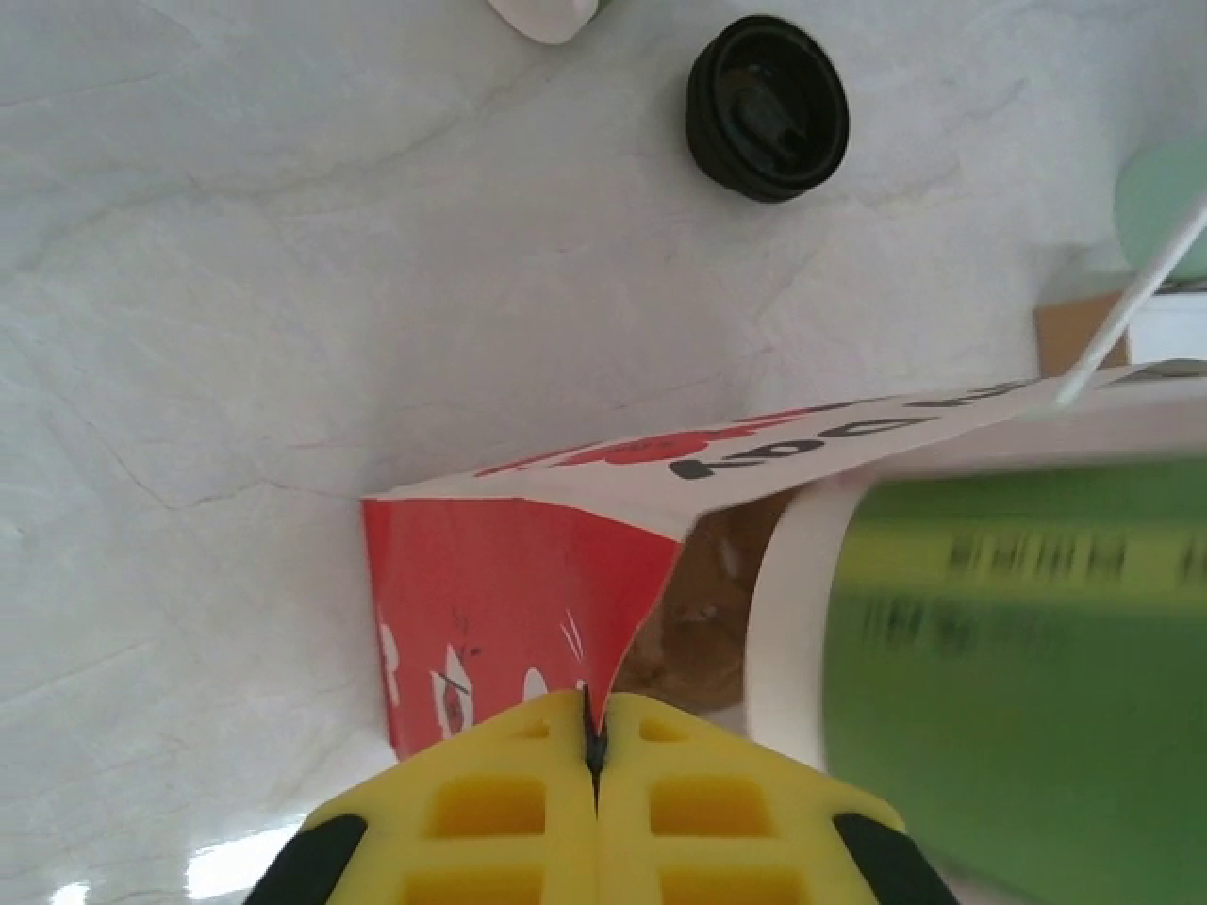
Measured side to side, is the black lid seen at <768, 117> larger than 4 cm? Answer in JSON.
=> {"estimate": true}
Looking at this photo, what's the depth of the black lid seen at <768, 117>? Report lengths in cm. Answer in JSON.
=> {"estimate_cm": 38.7}
